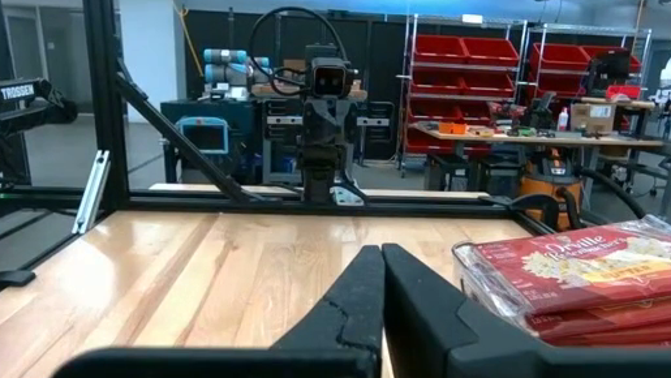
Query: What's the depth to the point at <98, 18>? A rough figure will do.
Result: approximately 0.6 m
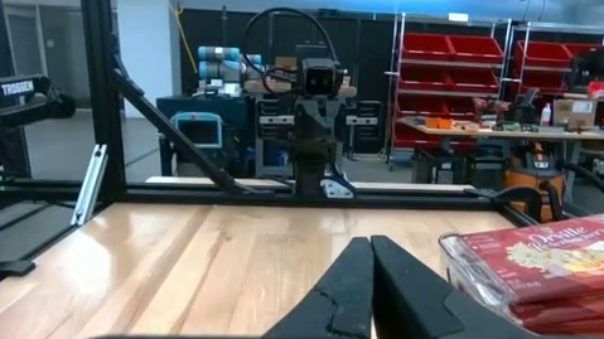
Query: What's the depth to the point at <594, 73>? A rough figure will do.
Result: approximately 3.8 m
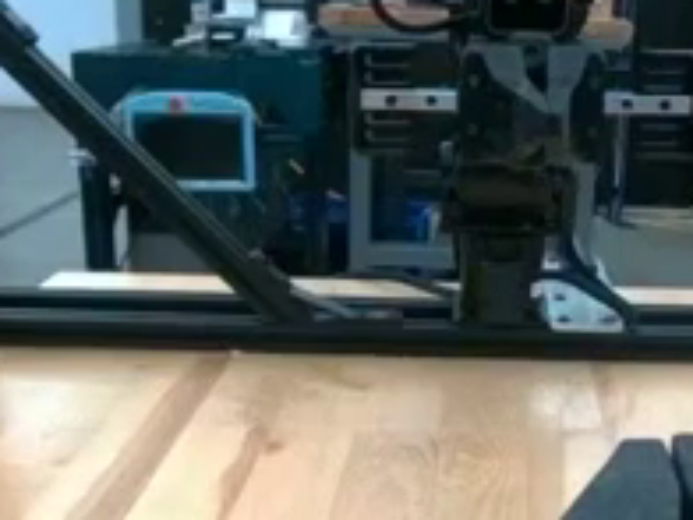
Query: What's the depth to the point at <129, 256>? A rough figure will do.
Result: approximately 3.0 m
